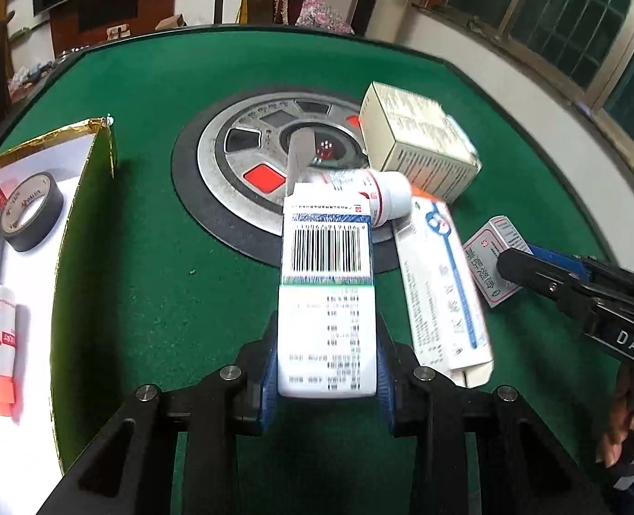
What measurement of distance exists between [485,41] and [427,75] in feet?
3.67

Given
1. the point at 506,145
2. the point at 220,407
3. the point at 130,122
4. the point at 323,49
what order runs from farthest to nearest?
the point at 323,49 → the point at 506,145 → the point at 130,122 → the point at 220,407

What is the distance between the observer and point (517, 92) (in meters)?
0.87

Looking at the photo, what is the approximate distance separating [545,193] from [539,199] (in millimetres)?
37

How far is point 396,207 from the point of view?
16.5cm

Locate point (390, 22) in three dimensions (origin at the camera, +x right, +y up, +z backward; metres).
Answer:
(0.462, 1.510, -1.311)

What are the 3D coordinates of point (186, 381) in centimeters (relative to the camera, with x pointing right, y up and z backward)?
(-6.1, -5.8, -11.3)

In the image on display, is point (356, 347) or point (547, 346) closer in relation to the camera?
point (356, 347)

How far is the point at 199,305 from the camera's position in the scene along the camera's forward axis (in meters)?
0.13

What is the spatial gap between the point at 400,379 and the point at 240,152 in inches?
7.30

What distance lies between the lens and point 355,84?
1.016 ft

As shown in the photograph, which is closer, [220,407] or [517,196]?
[220,407]

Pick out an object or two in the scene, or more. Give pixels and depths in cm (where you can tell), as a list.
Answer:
- small tube (0, 344)
- large cream box (416, 142): 17.4 cm
- round metal hub (254, 155): 19.7 cm
- white bottle (376, 194): 15.8 cm
- gold-edged white tray (82, 211): 14.1 cm

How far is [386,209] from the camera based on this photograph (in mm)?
162

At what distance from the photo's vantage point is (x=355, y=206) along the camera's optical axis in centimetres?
11.6

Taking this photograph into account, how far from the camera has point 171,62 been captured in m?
0.28

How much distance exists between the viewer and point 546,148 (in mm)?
823

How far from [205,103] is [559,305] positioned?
31.9cm
